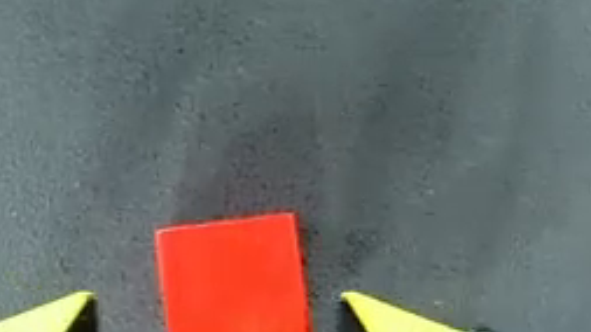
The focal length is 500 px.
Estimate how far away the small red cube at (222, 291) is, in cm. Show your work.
Actual size ≈ 3.0 cm
Edges: (161, 299), (305, 281)
Apparent size = sqrt((305 - 161)^2 + (299 - 281)^2) = 145 px
Depth = focal length * actual size / apparent size = 500 * 3.0 / 145 = 10.3 cm
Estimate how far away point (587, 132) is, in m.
0.136
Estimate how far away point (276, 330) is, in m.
0.095
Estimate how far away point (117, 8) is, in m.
0.139
